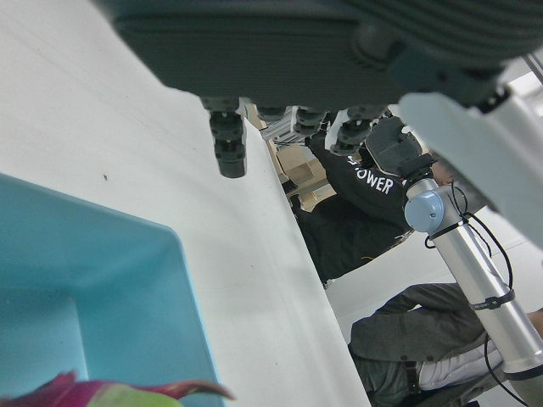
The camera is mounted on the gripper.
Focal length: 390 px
Which sits closer to the camera, pixel (281, 239) or pixel (349, 79), in this frame? Answer: It looks like pixel (349, 79) is nearer.
Which sits closer to the camera, pixel (49, 88) or pixel (185, 132), in this frame? Answer: It looks like pixel (49, 88) is nearer.
Which sits closer to the camera, pixel (457, 146) or pixel (203, 14), in this frame? Answer: It looks like pixel (203, 14) is nearer.
Camera-to-pixel (33, 98) range? No need to be exact. Answer: Roughly 0.37 m from the viewpoint.
Between pixel (457, 146) and pixel (33, 98), how far is it? No need to be exact. Answer: I'd say 0.39 m.
